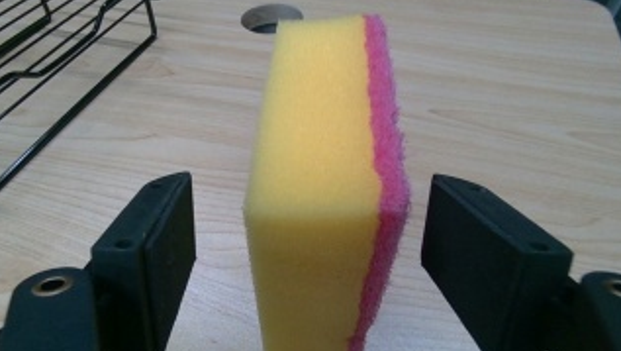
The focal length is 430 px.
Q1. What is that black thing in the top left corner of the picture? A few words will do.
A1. A black wire rack

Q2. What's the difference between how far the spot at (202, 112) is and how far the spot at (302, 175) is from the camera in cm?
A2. 17.6

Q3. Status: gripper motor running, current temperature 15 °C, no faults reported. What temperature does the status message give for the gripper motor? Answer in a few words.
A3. 15 °C

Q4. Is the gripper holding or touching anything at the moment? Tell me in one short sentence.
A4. The gripper doesn't appear to be holding anything yet.

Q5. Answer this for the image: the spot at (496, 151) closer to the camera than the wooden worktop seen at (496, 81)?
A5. yes

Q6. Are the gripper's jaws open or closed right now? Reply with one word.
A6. Open

